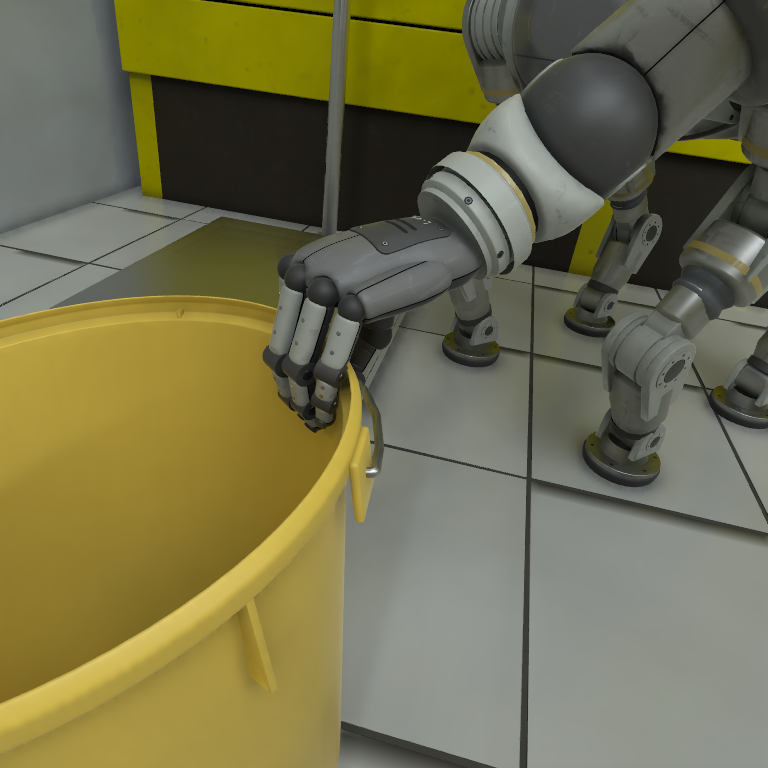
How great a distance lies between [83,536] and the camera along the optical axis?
39.6 cm

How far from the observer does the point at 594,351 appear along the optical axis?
40.57 inches

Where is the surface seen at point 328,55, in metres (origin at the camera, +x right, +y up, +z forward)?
(-0.121, 0.719, 1.240)

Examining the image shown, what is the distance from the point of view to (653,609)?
55.8cm

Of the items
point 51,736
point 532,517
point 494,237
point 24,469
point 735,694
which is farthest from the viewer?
point 532,517

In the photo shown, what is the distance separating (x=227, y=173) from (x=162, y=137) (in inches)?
7.33

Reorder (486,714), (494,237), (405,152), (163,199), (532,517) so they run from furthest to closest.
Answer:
(163,199) > (405,152) > (532,517) > (486,714) > (494,237)

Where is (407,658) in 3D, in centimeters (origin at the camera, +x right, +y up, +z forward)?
(2.0, -23.6, 48.7)

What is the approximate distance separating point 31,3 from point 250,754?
1.47m

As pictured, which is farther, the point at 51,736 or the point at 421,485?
the point at 421,485

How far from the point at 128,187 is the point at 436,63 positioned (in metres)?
0.91

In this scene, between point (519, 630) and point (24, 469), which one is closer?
point (24, 469)

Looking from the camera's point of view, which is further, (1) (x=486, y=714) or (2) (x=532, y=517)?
(2) (x=532, y=517)

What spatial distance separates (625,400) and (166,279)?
0.70 metres

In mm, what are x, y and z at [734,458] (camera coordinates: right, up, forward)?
(490, -104, 792)

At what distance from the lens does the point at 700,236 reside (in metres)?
0.58

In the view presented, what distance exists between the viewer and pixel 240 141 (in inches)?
55.30

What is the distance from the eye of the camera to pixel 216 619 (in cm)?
15.7

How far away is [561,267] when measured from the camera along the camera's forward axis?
137.9cm

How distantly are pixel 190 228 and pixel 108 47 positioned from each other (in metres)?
0.50

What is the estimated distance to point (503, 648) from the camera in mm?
505

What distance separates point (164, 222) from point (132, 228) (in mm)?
84

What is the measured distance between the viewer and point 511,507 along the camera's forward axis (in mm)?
659
